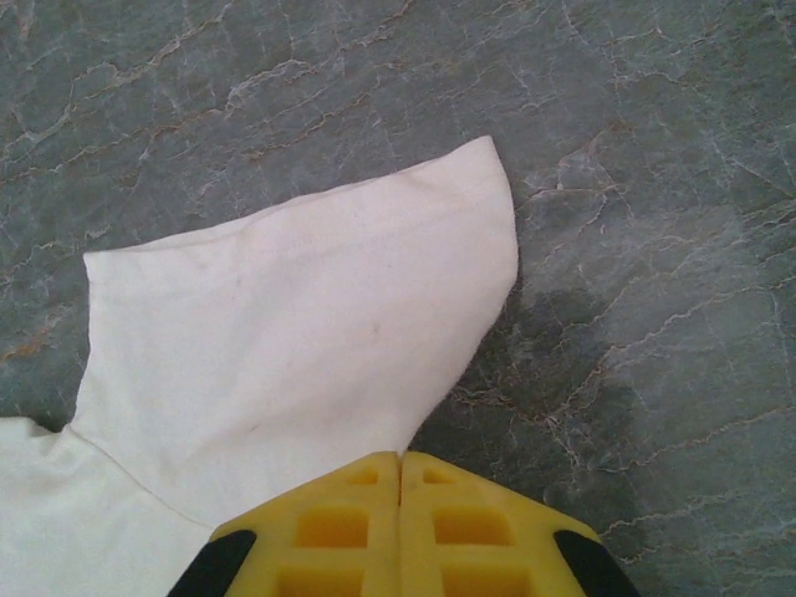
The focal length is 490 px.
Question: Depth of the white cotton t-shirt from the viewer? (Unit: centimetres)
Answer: 19.1 cm

